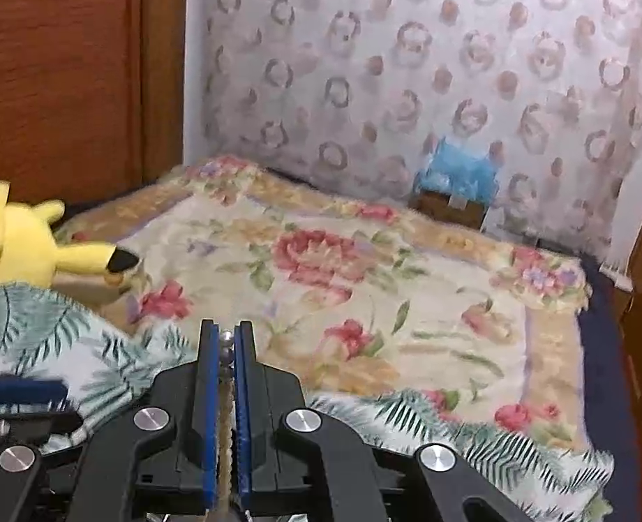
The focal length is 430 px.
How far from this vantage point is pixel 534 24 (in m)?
1.488

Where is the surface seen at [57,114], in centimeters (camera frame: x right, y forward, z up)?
(-68.4, 93.4, 39.0)

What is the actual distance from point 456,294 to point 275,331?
487mm

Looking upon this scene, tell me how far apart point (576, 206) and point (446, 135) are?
0.701 m

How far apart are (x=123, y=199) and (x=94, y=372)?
0.904 m

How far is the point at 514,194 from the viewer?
1.835 m

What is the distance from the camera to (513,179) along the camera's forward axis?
5.954 feet

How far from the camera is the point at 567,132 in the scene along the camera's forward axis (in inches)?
63.98

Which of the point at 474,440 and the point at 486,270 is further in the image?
the point at 486,270

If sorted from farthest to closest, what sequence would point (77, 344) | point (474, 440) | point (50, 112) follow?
point (50, 112) > point (474, 440) > point (77, 344)

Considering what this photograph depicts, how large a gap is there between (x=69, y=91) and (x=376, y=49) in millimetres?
1357

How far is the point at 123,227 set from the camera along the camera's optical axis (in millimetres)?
989

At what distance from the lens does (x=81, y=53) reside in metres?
0.939

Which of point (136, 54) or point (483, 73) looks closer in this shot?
point (136, 54)

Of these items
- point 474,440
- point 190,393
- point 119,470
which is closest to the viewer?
point 119,470

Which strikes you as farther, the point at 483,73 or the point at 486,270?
the point at 483,73

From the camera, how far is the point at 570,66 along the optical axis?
1501 millimetres

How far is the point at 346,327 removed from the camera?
0.887m

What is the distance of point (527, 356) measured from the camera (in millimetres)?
874

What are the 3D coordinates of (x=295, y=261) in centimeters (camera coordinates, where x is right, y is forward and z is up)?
(-6.4, 108.4, -0.1)

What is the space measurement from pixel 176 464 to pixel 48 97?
114.7cm

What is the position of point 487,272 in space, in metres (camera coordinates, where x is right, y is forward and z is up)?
(0.473, 1.153, -0.038)

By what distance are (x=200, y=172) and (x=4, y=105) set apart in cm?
70.7
